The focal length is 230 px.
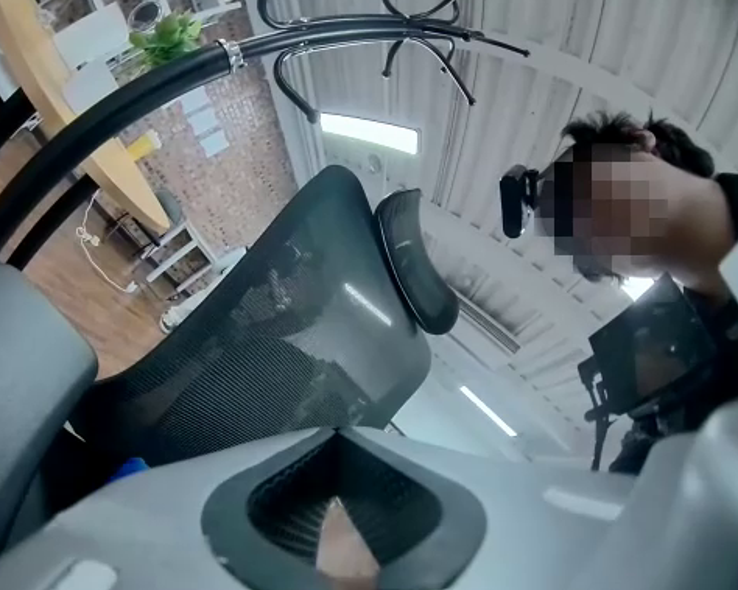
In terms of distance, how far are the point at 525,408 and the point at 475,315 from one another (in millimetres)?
1847

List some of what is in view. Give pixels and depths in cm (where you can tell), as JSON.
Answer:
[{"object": "brick wall", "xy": [234, 161], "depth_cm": 234.6}, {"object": "green plant", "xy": [170, 38]}]

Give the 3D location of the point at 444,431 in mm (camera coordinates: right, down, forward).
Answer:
(1403, 2400, 3778)

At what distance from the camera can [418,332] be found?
549 millimetres

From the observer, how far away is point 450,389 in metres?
3.98

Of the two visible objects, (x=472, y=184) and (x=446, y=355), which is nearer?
(x=472, y=184)

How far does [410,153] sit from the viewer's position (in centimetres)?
168.6

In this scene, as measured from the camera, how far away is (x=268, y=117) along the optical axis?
93.39 inches

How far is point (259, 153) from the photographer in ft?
8.36

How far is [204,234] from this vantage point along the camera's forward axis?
8.204 feet

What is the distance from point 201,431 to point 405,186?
296.6 cm

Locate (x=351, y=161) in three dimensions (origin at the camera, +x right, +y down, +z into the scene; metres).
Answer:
(-0.188, -1.733, 2.803)

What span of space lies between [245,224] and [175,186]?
1.10m

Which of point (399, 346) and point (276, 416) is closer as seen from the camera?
point (276, 416)

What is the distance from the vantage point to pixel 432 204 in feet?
8.50

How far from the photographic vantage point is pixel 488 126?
164.3cm

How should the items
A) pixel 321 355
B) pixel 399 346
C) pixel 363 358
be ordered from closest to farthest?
pixel 321 355 → pixel 363 358 → pixel 399 346

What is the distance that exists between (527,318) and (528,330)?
0.19 metres
